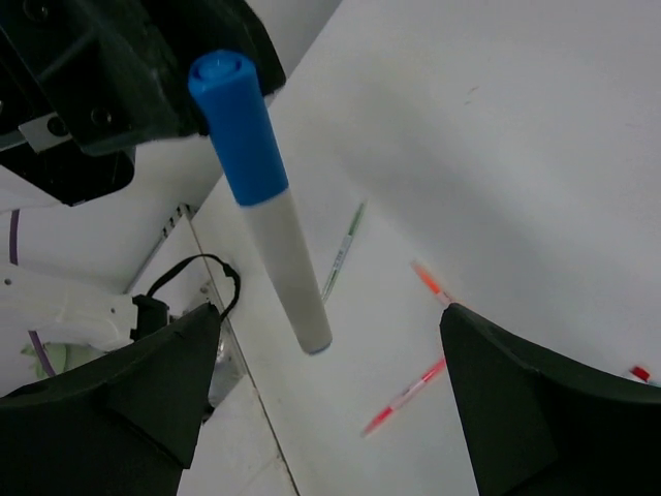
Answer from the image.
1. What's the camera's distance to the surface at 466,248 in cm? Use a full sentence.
From where the picture was taken, the surface at 466,248 is about 42.2 centimetres away.
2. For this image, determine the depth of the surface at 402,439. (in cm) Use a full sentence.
From the lens, the surface at 402,439 is about 41.5 centimetres away.
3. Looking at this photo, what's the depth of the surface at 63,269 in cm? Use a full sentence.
From the lens, the surface at 63,269 is about 85.0 centimetres away.
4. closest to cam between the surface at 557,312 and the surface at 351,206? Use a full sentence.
Comparing how far the surface at 557,312 and the surface at 351,206 are from the camera, the nearer is the surface at 557,312.
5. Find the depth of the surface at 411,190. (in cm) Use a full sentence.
Seen from the camera, the surface at 411,190 lies at a depth of 48.7 centimetres.
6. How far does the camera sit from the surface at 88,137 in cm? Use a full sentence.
The distance between the lens and the surface at 88,137 is 12.1 centimetres.
